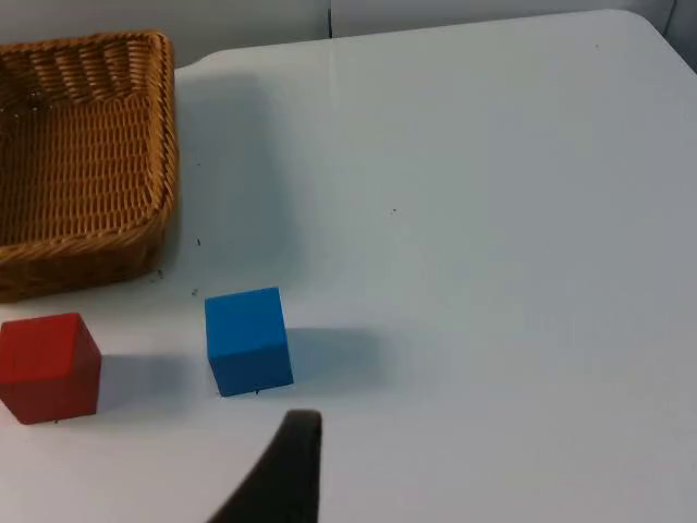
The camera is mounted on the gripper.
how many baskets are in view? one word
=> One
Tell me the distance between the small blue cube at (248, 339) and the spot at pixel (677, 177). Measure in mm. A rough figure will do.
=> 401
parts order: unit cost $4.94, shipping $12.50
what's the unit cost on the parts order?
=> $4.94 per unit
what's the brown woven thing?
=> It's an empty wicker basket.
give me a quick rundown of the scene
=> A white tabletop holds a woven basket and a couple of solid-coloured blocks, one red and one blue. The basket is at the upper left with the blocks in front of it, and most of the right side of the table is clear. A dark, blurry gripper tip pokes in from the bottom edge.
